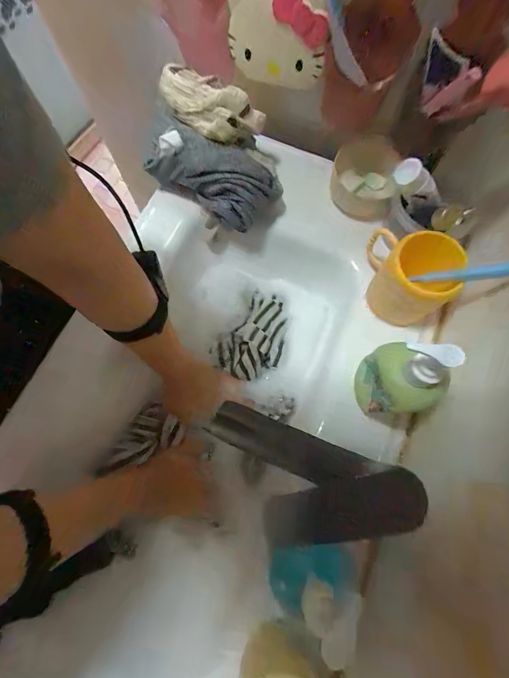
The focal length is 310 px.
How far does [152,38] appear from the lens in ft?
1.297

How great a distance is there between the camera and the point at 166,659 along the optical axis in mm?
352

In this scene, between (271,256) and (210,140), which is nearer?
(210,140)

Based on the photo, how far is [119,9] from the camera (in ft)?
1.323

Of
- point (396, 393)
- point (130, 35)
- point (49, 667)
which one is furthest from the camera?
point (130, 35)

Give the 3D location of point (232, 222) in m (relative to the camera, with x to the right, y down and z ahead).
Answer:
(-0.035, -0.181, 0.478)

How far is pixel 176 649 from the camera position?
0.359 metres

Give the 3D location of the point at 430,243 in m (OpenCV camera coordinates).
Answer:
(0.212, -0.115, 0.369)

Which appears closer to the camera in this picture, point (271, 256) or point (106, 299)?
point (106, 299)

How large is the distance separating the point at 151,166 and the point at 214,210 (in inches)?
4.16

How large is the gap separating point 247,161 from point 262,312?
224mm

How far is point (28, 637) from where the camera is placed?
34.3 centimetres

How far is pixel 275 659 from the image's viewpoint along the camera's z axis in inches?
13.70

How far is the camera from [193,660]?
13.85 inches

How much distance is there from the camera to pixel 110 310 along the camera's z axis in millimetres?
323

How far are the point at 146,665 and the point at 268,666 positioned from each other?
0.452ft

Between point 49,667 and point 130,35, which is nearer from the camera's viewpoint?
point 49,667

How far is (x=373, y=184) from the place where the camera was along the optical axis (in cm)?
49.1

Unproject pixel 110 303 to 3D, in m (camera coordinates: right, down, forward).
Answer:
(-0.149, -0.036, 0.318)

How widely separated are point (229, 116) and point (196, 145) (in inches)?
2.21

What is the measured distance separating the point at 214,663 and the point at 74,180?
1.678 ft

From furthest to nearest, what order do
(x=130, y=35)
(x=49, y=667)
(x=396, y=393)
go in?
(x=130, y=35)
(x=49, y=667)
(x=396, y=393)

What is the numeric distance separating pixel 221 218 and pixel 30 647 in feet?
1.902
